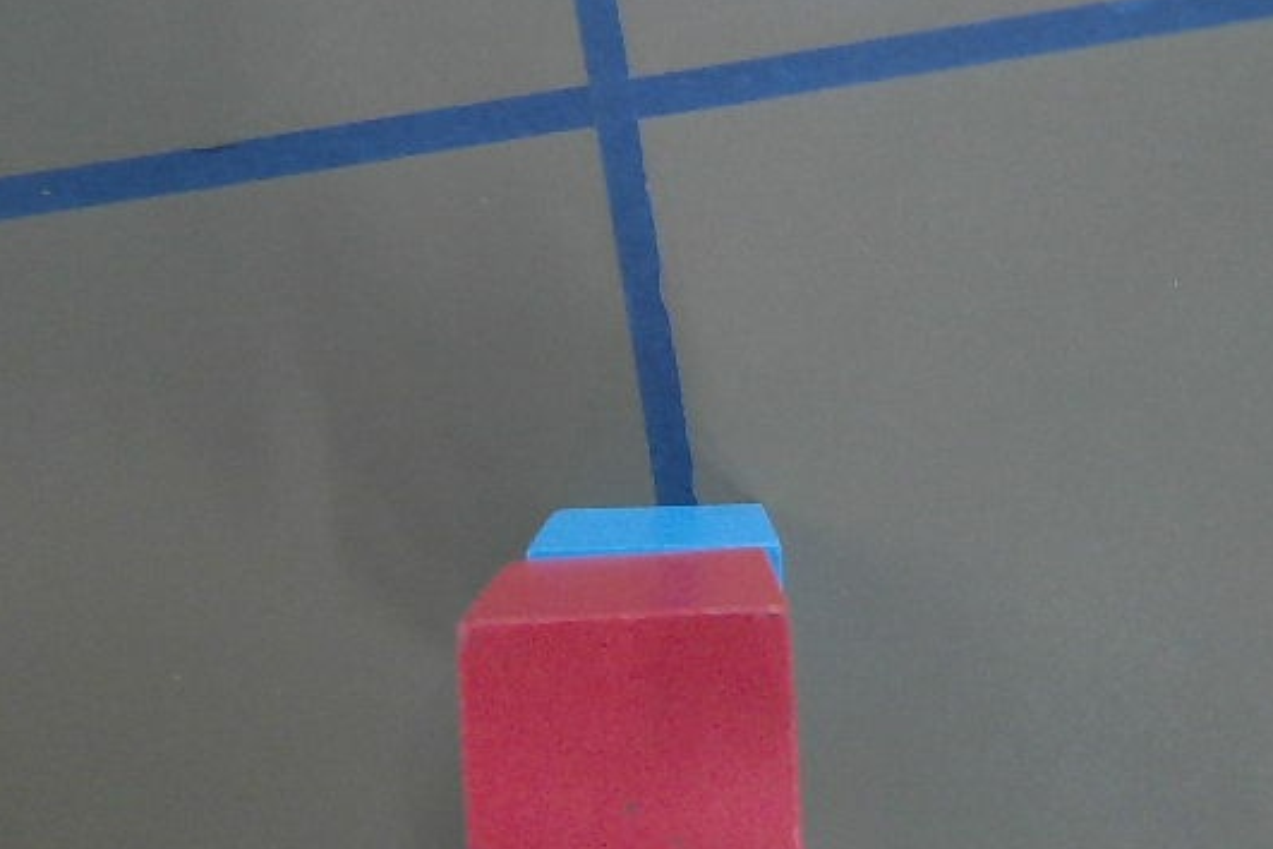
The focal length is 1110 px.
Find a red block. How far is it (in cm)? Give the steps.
Location: (626, 682)
Edges: (464, 722), (792, 707)
Size in the image = √((792 - 464)² + (722 - 707)²) = 328 px
Real size ≈ 5.1 cm
Depth = focal length · real size / size in the image = 1110 · 5.1 / 328 = 17.3 cm
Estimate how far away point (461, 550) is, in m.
0.265
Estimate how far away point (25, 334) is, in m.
0.265
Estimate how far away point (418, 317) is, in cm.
26.6
